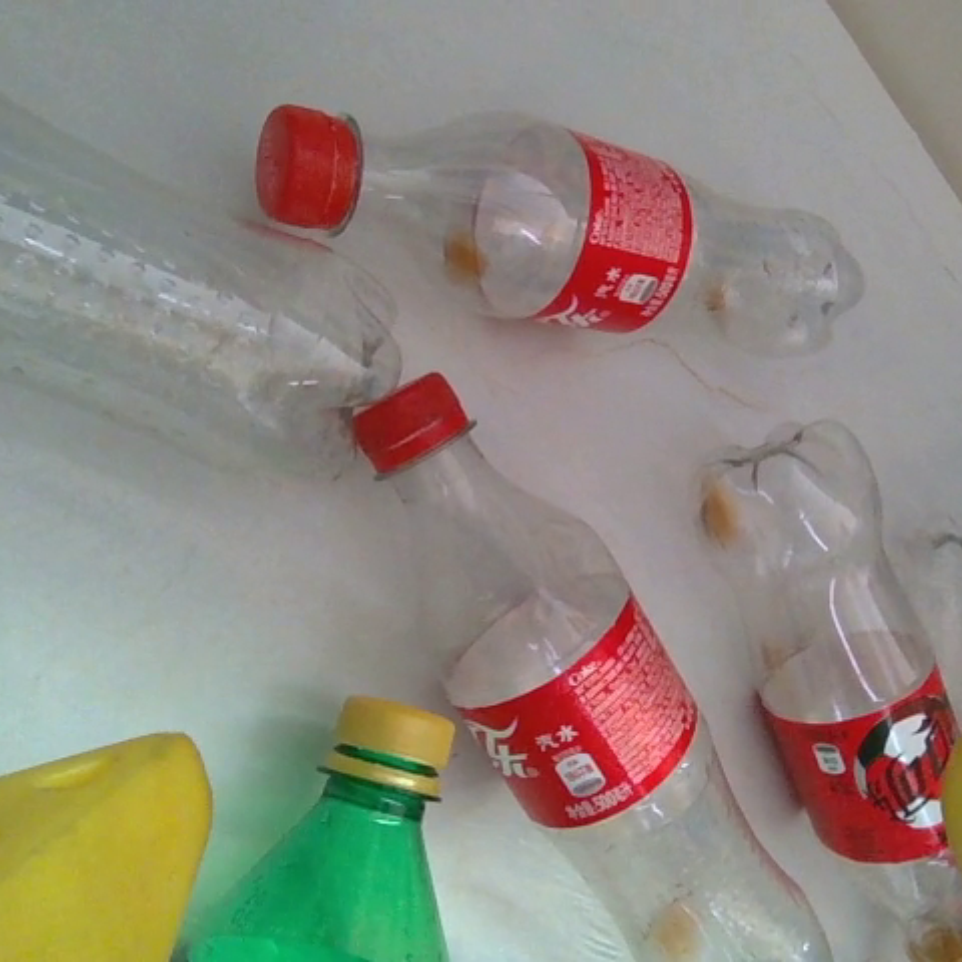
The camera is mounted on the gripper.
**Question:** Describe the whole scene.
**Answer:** Clear plastic bottles, some with red labels and red caps, lie scattered on a whitish-grey surface. A green bottle with a yellow cap is at the bottom, and a large clear bottle without a visible label enters from the left. Yellow parts, likely the gripper's fingers, show at the lower left and right edge.

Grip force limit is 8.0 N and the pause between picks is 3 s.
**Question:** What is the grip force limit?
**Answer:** The grip force limit is 8.0 N.

**Question:** To line the hand up with the green bottle near column 343, row 882, how far left or right, and how far up or down? A rough figure will do.
**Answer:** 5 cm to the left and 9 cm down

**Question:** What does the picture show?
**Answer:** Several empty-looking plastic drink bottles lie on a pale surface, with yellow gripper parts at the edges.

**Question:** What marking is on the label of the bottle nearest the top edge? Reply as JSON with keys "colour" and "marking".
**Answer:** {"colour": "red", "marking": "white printed text, including Chinese characters"}

